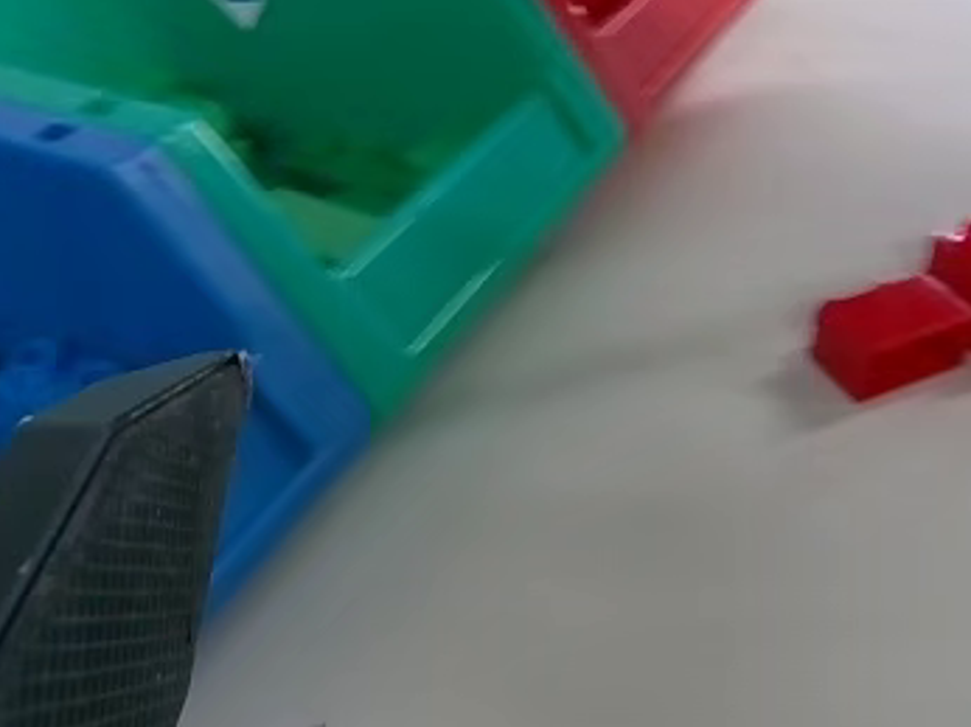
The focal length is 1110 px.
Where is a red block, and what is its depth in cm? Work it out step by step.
Pixel: (891, 338)
Edge pixels: (821, 361), (969, 307)
Apparent size = sqrt((969 - 821)^2 + (361 - 307)^2) = 158 px
Physical size: about 3.5 cm
Distance = focal length * physical size / apparent size = 1110 * 3.5 / 158 = 24.6 cm
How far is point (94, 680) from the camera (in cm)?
6.8
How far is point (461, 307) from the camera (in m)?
0.226
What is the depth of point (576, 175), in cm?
26.5
